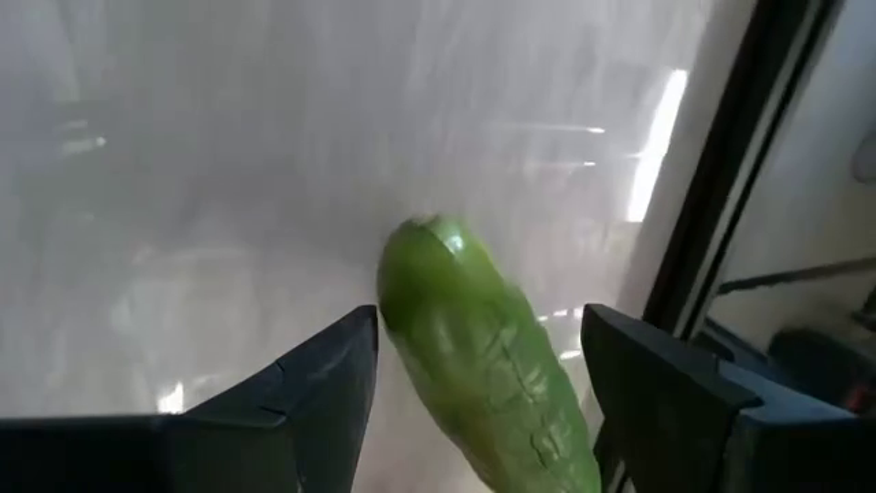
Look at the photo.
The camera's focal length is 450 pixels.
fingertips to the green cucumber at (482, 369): 13 millimeters
